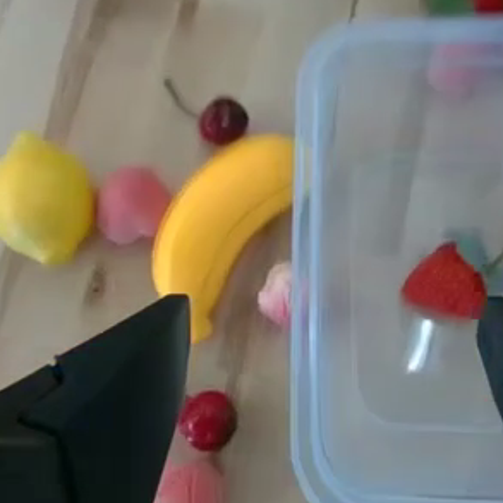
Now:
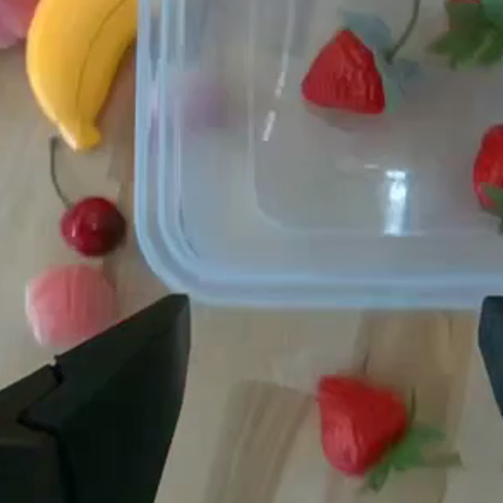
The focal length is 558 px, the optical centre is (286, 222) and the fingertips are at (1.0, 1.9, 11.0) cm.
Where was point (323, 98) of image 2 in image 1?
[426, 303]
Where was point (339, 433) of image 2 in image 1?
out of view
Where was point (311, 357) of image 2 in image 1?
out of view
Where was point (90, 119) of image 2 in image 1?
[206, 313]
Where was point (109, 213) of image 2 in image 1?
[224, 408]
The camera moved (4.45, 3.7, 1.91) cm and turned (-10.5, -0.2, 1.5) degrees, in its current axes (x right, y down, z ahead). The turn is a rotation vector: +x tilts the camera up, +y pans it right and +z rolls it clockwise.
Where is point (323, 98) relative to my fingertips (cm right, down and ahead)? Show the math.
Match in image 1: (426, 303)
Lens distortion: small
Corrected for the turn = (426, 303) rotated by (10.5, 0.2, -1.5) degrees = (428, 197)
Parallax in x = 428 − 323 = 105 px
Pixels from centre = 428 − 286 = 142 px
Depth = (focal length × move right − pixels from centre × move ahead) ÷ parallax = (558 × 4.45 − 142 × 1.91) ÷ 105 = (2483.1 − 271.22) ÷ 105 = 2211.88 ÷ 105 = 21.1 cm
Right of the camera = (x − centre x) × depth ÷ focal length = (323 − 286) × 21.1 ÷ 558 = 1.4 cm
Down from the camera = (y − centre y) × depth ÷ focal length = (98 − 222) × 21.1 ÷ 558 = -4.7 cm
From the fingertips = (right, down, depth) − fingertips = (1.4, -4.7, 21.1) − (1.0, 1.9, 11.0) = (0.4, -6.6, 10.1) cm
Between the fingers? no
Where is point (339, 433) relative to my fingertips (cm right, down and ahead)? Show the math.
Match in image 1: out of view, so can't triangulate
Estimated depth ≈ 19.1 cm
Right of the camera = (x − centre x) × depth ÷ focal length = (339 − 286) × 19.1 ÷ 558 = 1.8 cm
Down from the camera = (y − centre y) × depth ÷ focal length = (433 − 222) × 19.1 ÷ 558 = 7.2 cm
From the fingertips = (right, down, depth) − fingertips = (1.8, 7.2, 19.1) − (1.0, 1.9, 11.0) = (0.8, 5.3, 8.1) cm
Between the fingers? no
